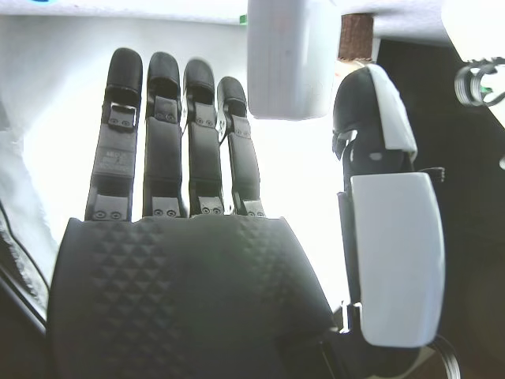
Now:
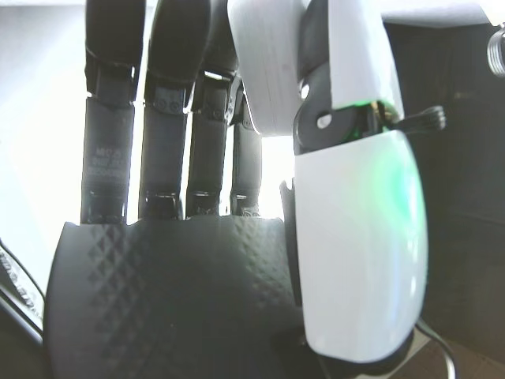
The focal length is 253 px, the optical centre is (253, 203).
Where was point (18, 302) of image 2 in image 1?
[22, 289]
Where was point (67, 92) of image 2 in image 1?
[85, 96]
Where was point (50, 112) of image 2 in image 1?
[68, 113]
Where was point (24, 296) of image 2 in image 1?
[28, 285]
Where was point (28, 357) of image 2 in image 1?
[27, 344]
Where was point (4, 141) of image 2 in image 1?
[23, 138]
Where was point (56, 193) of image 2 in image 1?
[67, 190]
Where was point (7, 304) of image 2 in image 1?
[12, 291]
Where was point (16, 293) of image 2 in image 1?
[21, 281]
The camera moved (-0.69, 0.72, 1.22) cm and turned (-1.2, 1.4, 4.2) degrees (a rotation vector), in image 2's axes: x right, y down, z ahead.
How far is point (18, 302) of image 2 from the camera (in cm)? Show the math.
In image 1: (22, 289)
Lens distortion: too large to triangulate
Depth by eye ~ 36.1 cm
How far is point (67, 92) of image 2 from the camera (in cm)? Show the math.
In image 1: (85, 96)
Lens distortion: too large to triangulate
Depth by eye ~ 31.3 cm
